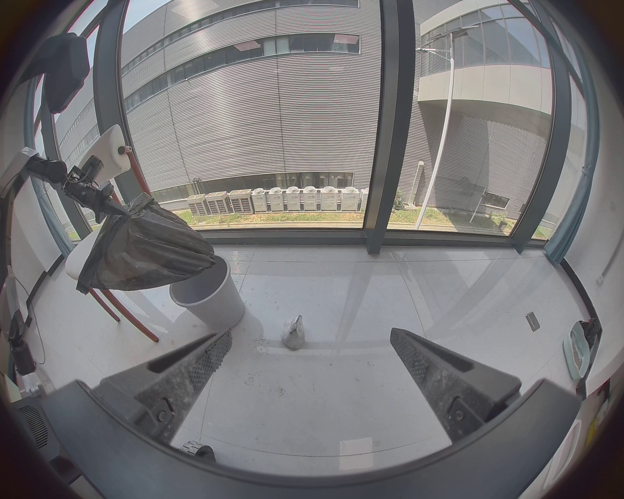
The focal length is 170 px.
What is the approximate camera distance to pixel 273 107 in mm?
590

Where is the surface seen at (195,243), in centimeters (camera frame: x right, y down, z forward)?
(-31.6, -1.7, 40.6)

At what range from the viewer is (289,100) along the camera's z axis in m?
0.574

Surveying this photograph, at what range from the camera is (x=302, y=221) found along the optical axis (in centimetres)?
97.5

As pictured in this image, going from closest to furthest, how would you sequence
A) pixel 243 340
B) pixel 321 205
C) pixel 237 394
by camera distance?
pixel 237 394 → pixel 243 340 → pixel 321 205

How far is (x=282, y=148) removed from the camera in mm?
716

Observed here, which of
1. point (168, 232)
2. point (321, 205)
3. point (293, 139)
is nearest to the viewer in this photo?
point (168, 232)

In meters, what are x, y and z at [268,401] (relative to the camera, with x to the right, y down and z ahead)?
(-0.130, 0.471, 0.407)

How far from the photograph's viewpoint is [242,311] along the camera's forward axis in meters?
0.637

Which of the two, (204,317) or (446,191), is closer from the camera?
(204,317)

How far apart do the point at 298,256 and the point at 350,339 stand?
495 millimetres

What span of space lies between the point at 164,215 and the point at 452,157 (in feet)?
4.084

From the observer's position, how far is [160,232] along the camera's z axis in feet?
1.030

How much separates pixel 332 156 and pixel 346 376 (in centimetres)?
89.5

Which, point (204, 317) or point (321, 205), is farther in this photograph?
point (321, 205)

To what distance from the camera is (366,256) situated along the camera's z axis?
890 mm

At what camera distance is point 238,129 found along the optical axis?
0.649 metres

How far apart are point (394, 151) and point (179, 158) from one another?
107.2 centimetres

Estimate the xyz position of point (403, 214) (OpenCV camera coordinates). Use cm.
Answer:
(54.1, -20.8, 90.1)

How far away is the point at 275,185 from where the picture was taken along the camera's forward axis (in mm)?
841

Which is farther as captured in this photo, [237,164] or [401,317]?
[237,164]

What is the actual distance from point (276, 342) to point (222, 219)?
79.5 cm

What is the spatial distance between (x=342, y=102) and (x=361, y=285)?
0.818 m
